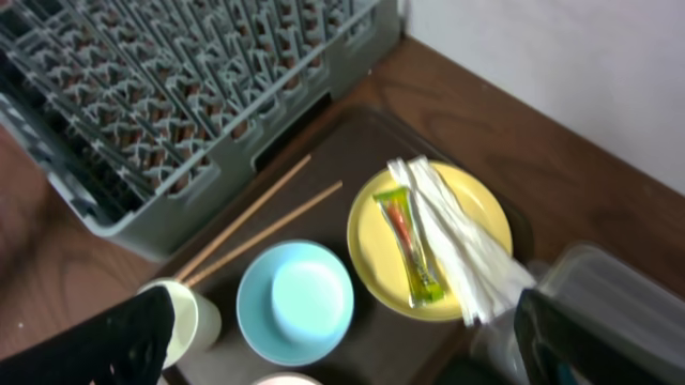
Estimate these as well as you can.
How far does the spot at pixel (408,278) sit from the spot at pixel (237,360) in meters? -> 0.209 m.
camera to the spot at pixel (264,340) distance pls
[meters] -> 0.353 m.
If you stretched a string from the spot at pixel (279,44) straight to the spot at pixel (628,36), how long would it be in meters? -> 0.429 m.
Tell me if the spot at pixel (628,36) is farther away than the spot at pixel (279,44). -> No.
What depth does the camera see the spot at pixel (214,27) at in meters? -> 0.538 m.
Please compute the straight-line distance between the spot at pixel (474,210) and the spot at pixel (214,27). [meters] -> 0.469 m.
